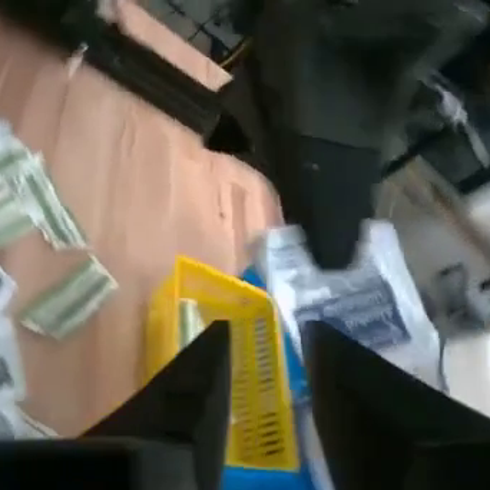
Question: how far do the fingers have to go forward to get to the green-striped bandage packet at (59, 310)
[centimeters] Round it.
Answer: ~20 cm

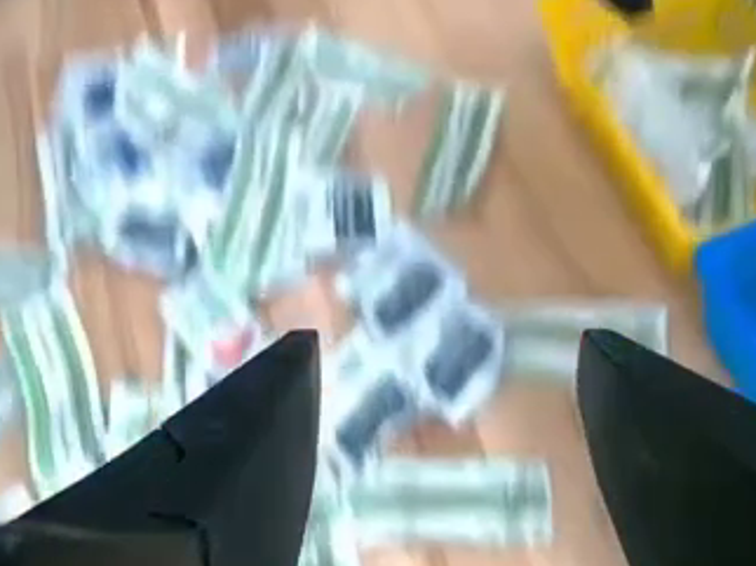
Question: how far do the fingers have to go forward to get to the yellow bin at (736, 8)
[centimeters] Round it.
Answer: ~30 cm

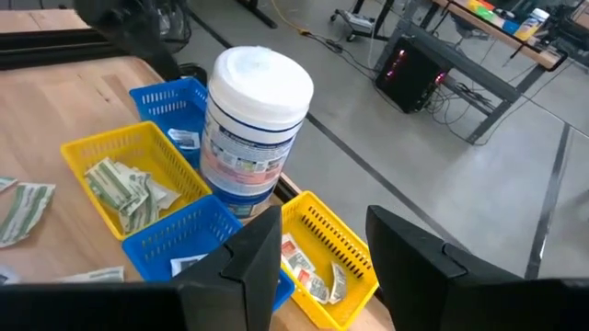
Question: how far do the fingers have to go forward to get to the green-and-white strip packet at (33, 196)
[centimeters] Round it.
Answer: ~22 cm

